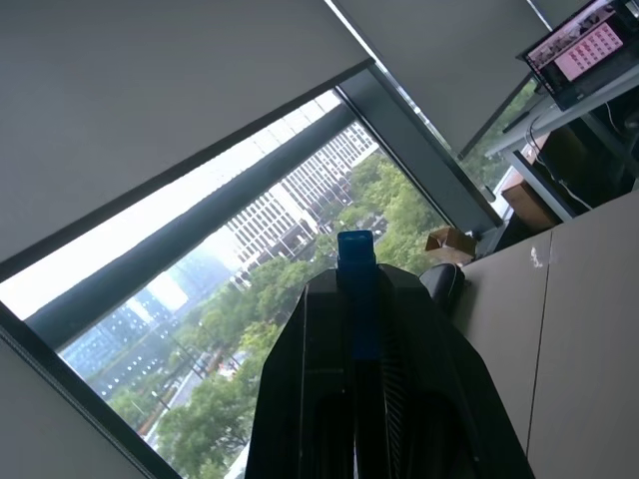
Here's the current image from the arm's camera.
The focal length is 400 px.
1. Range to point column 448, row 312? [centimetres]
about 54.7 cm
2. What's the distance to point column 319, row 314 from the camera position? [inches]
about 2.9 in
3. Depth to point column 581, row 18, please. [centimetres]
about 117.8 cm
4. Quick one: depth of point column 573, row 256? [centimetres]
about 46.1 cm
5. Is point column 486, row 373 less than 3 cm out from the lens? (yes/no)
no
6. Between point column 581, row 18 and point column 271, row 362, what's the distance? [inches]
about 60.5 in
